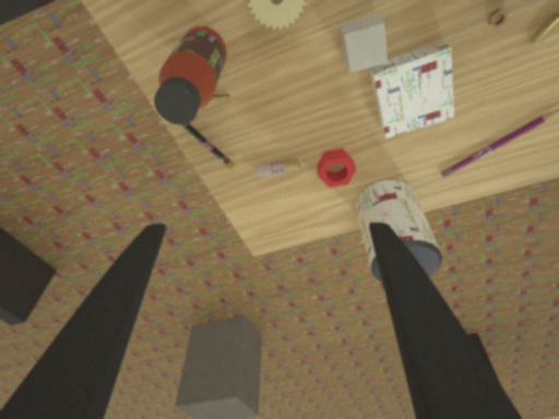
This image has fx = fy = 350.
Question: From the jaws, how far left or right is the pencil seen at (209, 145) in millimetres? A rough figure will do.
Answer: Close to 76 mm left.

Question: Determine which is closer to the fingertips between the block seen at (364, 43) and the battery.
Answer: The block — that one's closer.

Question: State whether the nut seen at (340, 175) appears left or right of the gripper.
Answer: Right, no doubt.

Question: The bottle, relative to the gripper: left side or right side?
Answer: Left, judging by the image.

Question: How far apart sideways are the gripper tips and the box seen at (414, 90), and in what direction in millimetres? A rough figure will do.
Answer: 132 mm right to line up with the box seen at (414, 90).

